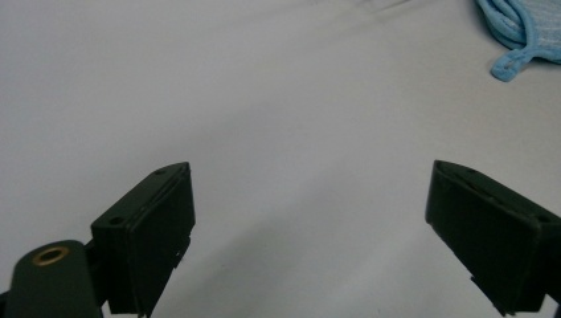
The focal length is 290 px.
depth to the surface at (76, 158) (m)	0.161
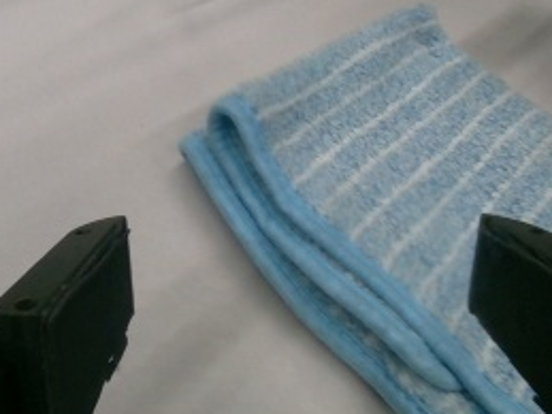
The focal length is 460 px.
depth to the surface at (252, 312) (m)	0.159
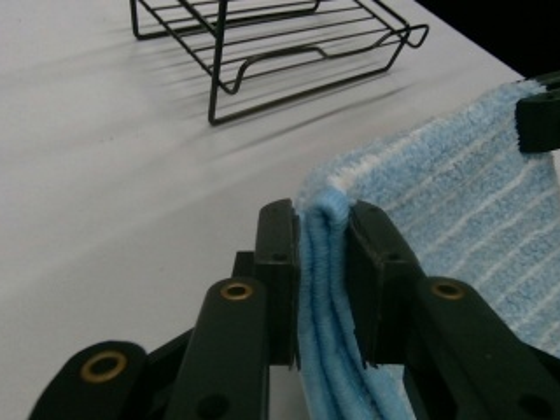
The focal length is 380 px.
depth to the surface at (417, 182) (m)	0.125
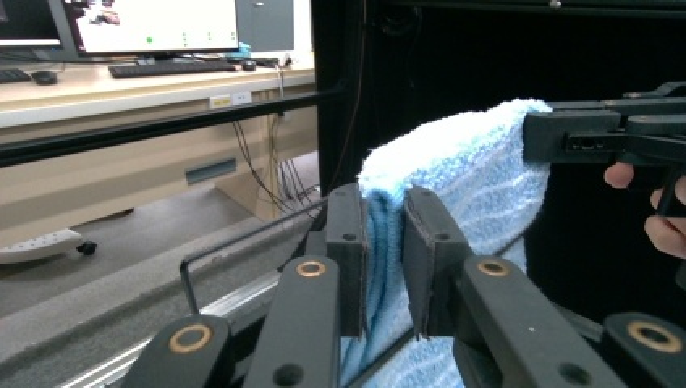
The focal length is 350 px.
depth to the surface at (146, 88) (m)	1.137
